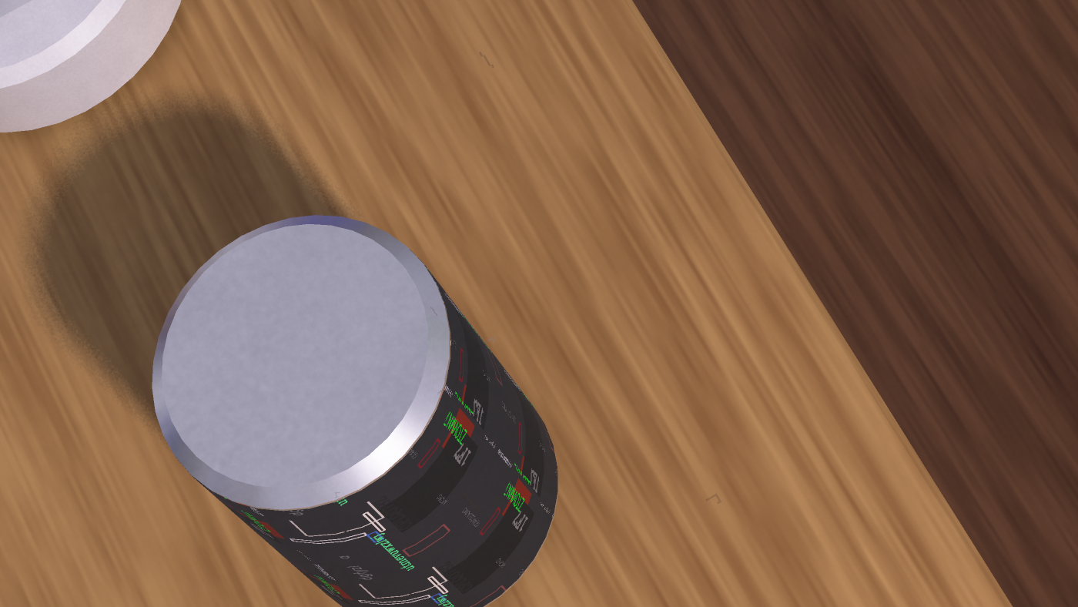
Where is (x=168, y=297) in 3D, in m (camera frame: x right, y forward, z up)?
(-0.104, 0.860, 0.002)

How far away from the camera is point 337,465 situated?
2.314ft

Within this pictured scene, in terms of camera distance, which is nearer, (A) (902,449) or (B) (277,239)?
(B) (277,239)

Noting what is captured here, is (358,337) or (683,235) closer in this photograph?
(358,337)

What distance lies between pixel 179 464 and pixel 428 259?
0.290ft

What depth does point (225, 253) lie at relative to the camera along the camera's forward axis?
28.87 inches

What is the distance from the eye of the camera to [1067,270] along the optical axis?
146.5 cm

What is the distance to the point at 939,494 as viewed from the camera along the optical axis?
0.783m

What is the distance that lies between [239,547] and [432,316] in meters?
0.140

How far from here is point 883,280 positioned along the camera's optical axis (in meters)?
1.488

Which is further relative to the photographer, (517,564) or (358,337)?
(517,564)

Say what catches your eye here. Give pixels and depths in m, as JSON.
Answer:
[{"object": "can", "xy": [355, 417], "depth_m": 0.709}]

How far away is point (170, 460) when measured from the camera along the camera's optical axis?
0.841 metres

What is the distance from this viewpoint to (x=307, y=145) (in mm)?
867

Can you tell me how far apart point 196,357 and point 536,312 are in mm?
132

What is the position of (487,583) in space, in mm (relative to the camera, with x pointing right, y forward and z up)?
(-13, 786, -72)

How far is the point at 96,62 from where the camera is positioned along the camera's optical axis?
0.870m
